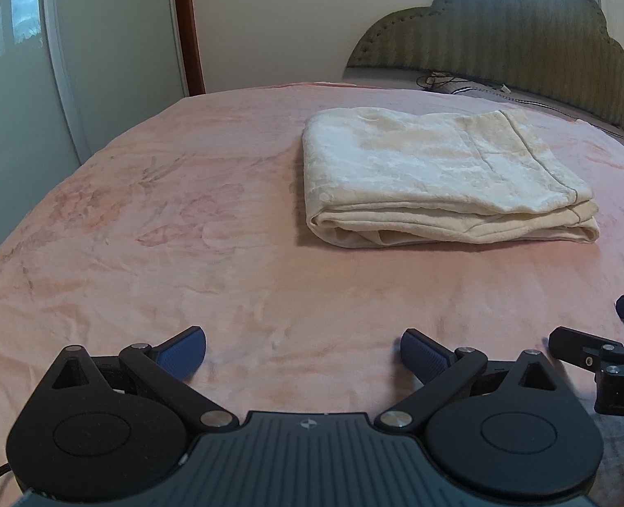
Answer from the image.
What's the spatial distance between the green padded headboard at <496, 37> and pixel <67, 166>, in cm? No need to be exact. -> 177 cm
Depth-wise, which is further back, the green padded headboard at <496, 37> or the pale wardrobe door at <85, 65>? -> It would be the green padded headboard.
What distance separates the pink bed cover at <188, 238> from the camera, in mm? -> Roughly 224 mm.
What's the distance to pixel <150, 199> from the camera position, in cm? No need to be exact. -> Its depth is about 27 cm.
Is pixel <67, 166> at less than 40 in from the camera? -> Yes.
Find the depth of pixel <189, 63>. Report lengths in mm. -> I'd say 1225 mm.
